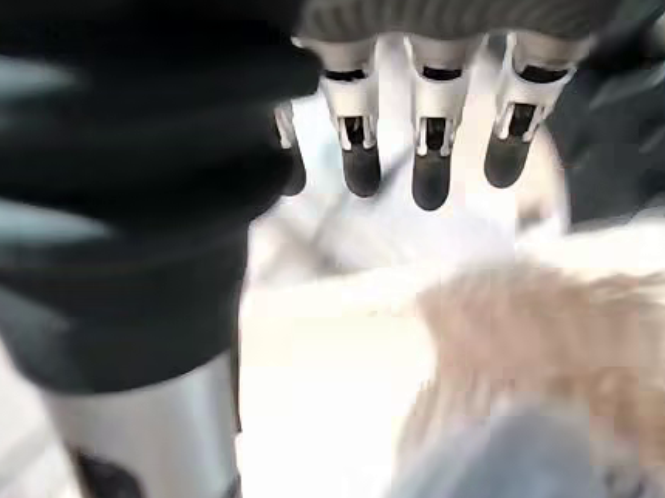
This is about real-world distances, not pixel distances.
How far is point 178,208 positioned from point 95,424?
35 millimetres

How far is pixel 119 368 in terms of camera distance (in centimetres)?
6.4

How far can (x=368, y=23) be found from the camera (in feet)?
0.237

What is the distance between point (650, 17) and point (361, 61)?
0.155 metres

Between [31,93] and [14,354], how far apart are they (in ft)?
0.112

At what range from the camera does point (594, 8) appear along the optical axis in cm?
7.6

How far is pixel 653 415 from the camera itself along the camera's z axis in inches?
7.75

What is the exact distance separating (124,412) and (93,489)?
1.7cm

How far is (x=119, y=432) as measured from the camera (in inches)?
2.71

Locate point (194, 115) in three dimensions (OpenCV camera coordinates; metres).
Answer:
(-0.014, -0.013, 0.053)

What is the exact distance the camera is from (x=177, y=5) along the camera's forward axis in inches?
2.02

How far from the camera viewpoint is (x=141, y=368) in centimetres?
6.5

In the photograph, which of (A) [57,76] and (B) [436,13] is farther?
(B) [436,13]

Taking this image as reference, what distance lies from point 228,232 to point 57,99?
0.069 ft

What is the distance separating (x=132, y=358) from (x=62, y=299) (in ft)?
0.036

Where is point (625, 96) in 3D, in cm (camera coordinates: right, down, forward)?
(13.5, -6.9, 22.7)

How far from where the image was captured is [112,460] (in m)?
0.071

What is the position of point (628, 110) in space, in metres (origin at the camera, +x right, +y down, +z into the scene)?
(0.137, -0.063, 0.228)

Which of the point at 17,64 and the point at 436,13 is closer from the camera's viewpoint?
the point at 17,64

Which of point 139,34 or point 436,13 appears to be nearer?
point 139,34

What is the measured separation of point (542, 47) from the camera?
12.1 centimetres
